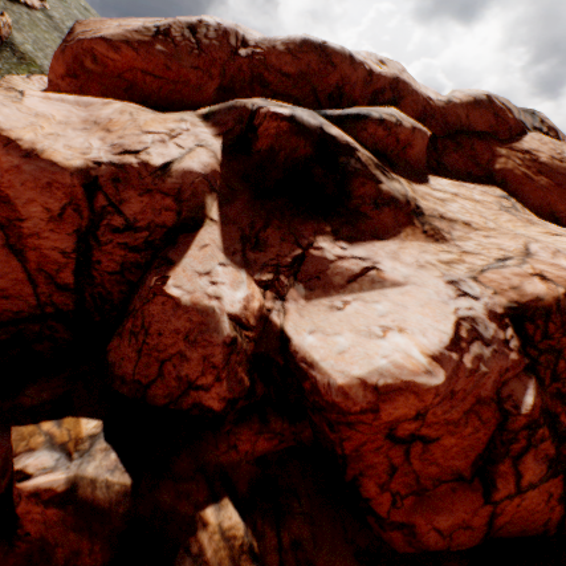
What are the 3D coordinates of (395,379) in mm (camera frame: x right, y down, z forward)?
(3042, 2568, 12294)

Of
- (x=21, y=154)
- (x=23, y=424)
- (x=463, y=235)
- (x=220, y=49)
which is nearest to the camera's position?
(x=23, y=424)

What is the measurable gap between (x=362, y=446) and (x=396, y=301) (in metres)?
4.85

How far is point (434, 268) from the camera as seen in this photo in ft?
54.9

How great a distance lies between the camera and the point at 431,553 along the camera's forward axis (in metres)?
14.0

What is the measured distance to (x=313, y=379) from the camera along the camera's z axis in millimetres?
13014

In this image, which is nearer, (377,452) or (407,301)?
(377,452)

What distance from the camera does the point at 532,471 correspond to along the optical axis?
554 inches

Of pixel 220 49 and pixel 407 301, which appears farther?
pixel 220 49

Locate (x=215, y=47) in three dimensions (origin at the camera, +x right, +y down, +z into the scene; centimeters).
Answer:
(-390, -1362, 2284)

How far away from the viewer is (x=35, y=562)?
37.1ft

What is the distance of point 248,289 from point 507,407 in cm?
866

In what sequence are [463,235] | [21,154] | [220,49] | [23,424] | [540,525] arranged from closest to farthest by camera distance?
[23,424] < [21,154] < [540,525] < [463,235] < [220,49]

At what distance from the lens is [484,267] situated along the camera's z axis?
1682 centimetres

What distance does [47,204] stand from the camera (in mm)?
14562

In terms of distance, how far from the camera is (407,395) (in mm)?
12126

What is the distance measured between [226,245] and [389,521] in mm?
10054

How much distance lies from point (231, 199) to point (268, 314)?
220 inches

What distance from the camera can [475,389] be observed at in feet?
43.9

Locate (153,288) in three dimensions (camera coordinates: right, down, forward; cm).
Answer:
(-435, 11, 1391)

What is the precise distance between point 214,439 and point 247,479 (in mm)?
1524

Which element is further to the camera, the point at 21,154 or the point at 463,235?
the point at 463,235

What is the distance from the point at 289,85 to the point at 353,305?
1432 centimetres
